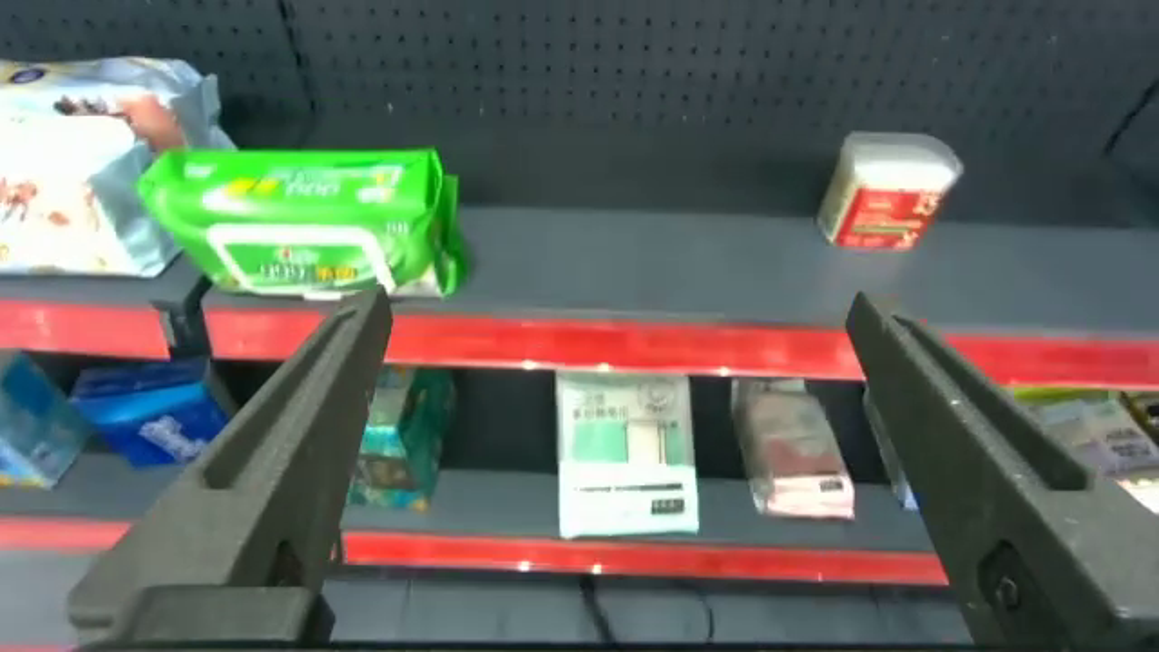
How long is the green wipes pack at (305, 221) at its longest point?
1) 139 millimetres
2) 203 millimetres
2) 203 millimetres
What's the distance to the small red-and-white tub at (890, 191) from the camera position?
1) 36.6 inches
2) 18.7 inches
2) 18.7 inches
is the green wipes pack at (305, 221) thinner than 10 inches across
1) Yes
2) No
1) Yes
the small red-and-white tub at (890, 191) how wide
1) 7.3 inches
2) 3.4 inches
2) 3.4 inches
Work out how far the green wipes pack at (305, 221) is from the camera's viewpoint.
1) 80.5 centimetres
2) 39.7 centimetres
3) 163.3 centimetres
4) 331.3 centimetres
2) 39.7 centimetres
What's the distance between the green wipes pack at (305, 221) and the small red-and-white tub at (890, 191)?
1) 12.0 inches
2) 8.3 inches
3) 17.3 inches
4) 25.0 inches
3) 17.3 inches
